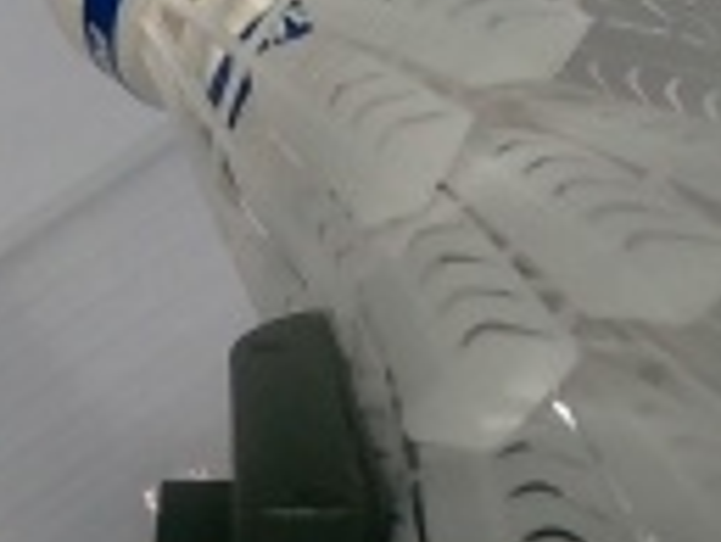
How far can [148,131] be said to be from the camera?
0.926 ft

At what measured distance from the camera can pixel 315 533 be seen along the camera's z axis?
0.078 m

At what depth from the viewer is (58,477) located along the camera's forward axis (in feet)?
0.767

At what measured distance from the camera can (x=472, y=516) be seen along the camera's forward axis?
0.082m

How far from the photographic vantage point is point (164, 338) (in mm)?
250

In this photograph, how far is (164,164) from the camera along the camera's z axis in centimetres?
27.6

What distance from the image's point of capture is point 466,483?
0.085 m
